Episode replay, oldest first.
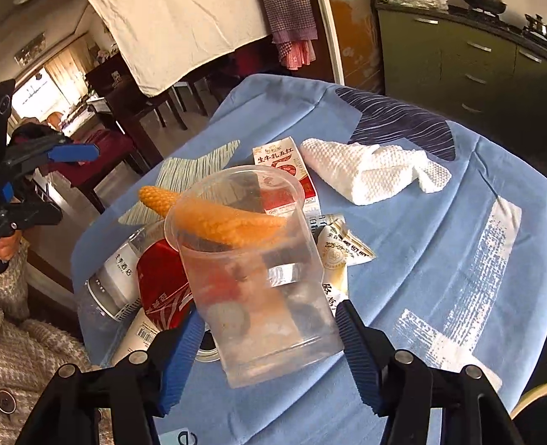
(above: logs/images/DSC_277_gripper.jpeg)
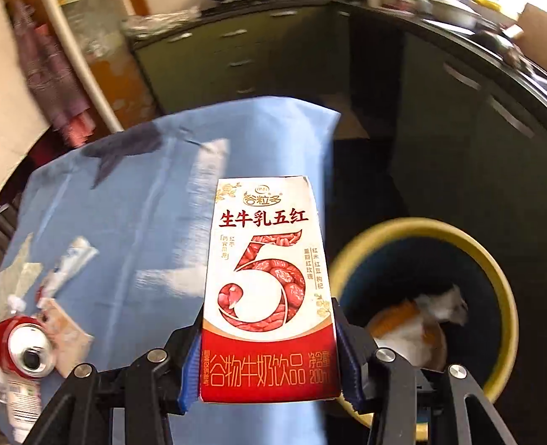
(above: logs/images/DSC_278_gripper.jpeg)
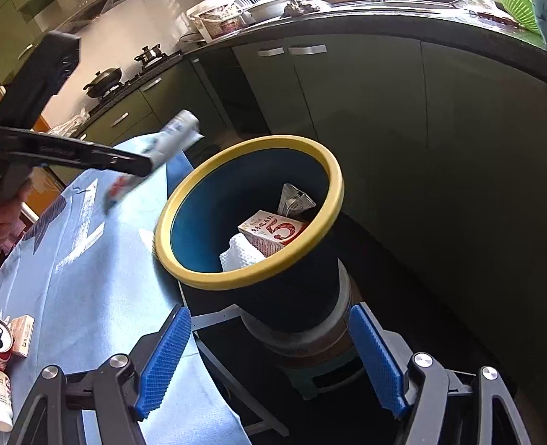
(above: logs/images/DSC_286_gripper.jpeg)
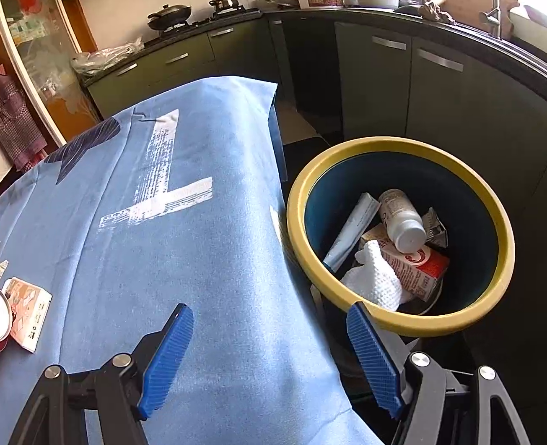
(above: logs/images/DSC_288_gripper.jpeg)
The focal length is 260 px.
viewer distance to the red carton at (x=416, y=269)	10.0 inches
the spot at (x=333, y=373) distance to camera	6.0 inches
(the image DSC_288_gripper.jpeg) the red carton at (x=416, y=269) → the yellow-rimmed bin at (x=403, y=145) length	5.8 inches
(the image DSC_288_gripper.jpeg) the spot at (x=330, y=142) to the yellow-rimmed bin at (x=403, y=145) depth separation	40.0 inches
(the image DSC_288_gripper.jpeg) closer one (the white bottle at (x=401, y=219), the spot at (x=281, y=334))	The spot at (x=281, y=334)
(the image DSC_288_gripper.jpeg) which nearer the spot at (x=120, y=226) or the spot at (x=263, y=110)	The spot at (x=120, y=226)
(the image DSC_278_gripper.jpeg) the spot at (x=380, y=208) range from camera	41.2 inches
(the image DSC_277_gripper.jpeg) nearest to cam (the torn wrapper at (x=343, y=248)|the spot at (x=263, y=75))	The torn wrapper at (x=343, y=248)
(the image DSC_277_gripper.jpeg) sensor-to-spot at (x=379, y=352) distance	2.9 inches
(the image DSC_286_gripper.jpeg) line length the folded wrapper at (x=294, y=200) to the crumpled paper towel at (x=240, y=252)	4.4 inches
